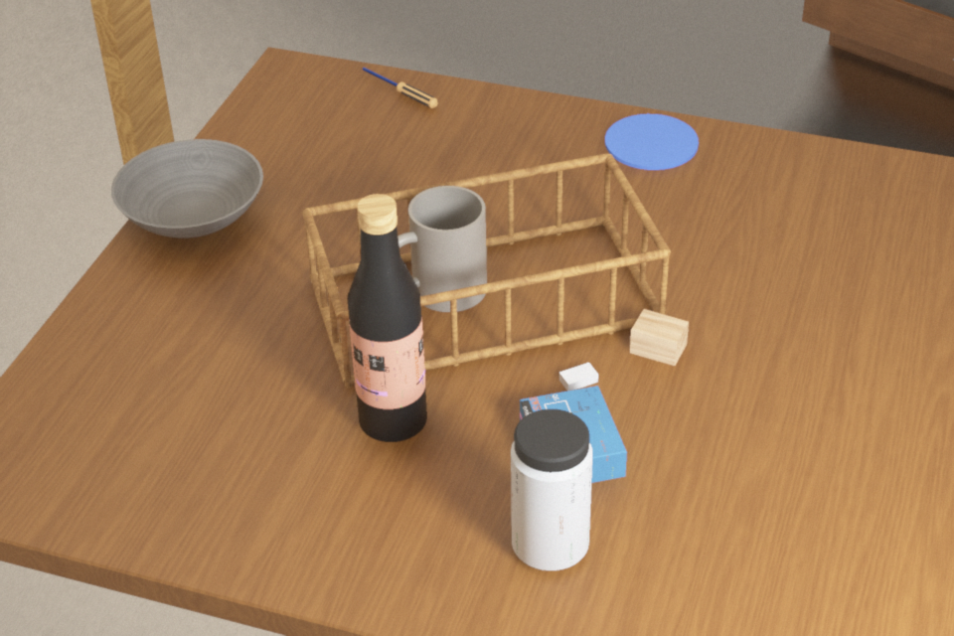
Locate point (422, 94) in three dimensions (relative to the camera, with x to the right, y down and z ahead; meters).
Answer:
(-0.060, -0.247, 1.756)

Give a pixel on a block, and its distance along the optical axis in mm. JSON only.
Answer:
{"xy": [659, 337], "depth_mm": 1419}

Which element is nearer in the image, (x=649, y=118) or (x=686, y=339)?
(x=686, y=339)

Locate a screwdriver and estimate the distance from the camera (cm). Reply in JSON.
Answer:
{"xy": [409, 91], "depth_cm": 176.4}

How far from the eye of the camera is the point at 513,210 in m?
1.54

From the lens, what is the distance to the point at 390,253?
4.109ft

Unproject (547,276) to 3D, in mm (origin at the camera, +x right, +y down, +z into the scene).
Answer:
(62, -36, 1398)

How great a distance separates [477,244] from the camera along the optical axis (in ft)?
4.78

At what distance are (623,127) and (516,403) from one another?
44.0 cm

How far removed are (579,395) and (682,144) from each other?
43.1 cm

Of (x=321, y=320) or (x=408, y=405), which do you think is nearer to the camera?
(x=408, y=405)

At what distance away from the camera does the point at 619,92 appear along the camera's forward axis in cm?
346.7

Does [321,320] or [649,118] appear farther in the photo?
[649,118]

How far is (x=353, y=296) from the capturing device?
1.28 m

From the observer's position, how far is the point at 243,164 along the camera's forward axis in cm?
163.1

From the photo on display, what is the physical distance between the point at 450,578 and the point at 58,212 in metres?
2.14

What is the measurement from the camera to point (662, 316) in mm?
1441

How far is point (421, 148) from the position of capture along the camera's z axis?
169.9 centimetres

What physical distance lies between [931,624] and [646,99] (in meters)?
2.35
